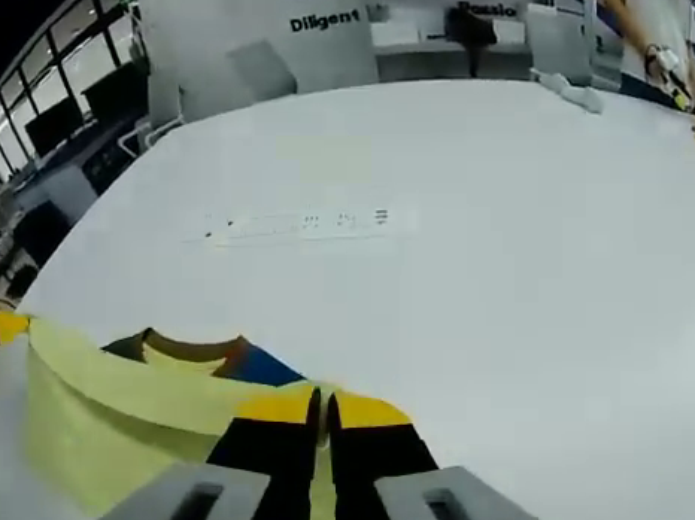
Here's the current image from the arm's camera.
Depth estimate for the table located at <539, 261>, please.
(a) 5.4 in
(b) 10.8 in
(b)
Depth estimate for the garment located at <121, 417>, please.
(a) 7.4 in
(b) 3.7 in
(a)
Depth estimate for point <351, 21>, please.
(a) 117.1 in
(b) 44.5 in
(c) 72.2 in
(c)
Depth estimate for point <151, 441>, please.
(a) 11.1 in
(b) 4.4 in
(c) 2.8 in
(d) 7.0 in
(d)
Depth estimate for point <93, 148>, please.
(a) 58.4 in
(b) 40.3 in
(a)
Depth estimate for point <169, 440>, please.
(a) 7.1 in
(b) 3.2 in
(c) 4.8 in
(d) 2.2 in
(a)
